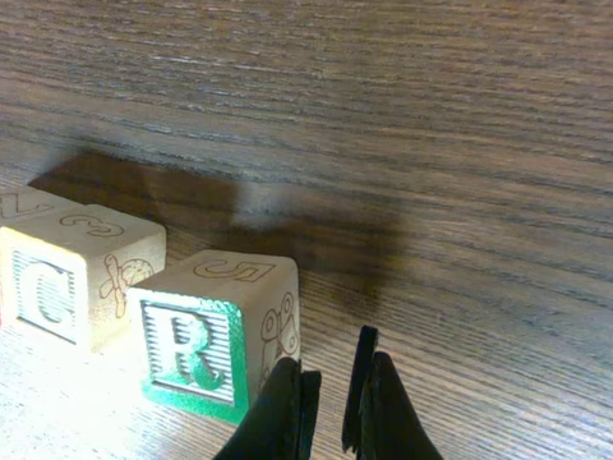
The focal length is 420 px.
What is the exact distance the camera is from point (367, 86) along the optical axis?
0.094 metres

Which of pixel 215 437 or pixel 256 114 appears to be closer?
pixel 256 114

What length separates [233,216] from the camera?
11.5 cm

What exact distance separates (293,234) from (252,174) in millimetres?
19

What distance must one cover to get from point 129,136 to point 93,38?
2.9cm

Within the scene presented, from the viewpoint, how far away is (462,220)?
94 millimetres

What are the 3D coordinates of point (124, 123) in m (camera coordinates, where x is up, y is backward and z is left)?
(0.031, -0.121, 0.053)

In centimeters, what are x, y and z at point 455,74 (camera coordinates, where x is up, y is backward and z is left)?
(3.3, -8.7, -3.2)

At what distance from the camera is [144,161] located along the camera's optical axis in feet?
0.398

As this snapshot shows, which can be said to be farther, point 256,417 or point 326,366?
point 326,366

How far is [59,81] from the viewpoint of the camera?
12.5 centimetres

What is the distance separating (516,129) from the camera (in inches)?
3.38

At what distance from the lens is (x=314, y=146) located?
10.2cm

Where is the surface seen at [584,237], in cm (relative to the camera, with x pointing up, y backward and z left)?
(-0.1, -8.6, -5.8)

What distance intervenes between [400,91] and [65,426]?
181 millimetres

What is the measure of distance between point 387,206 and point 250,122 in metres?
0.041

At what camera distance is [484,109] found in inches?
3.43

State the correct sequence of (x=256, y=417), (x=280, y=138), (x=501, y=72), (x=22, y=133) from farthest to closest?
(x=22, y=133) > (x=280, y=138) > (x=501, y=72) > (x=256, y=417)

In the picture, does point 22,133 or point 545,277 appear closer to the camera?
point 545,277

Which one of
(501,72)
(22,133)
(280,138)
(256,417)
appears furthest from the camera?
(22,133)

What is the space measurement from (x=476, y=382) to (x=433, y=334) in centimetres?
1.6

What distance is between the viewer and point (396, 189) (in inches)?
3.85
